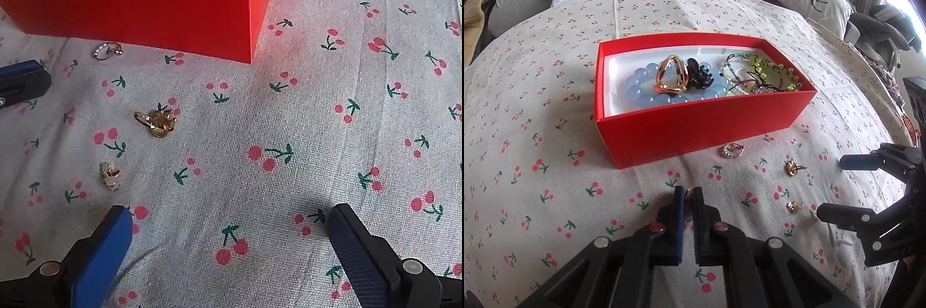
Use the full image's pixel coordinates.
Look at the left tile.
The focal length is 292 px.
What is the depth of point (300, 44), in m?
0.147
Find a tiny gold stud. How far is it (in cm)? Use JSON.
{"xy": [110, 174], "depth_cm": 13.0}
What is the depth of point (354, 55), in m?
0.140
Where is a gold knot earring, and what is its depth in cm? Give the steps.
Position in the image: (156, 122)
Edge pixels: (143, 125), (176, 119)
Size in the image = √((176 − 143)² + (125 − 119)²) = 34 px
Actual size ≈ 1.6 cm
Distance = focal length × actual size ÷ size in the image = 292 × 1.6 ÷ 34 = 13.7 cm
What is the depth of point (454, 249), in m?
0.101
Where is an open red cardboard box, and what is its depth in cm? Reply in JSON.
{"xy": [134, 13], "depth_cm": 12.8}
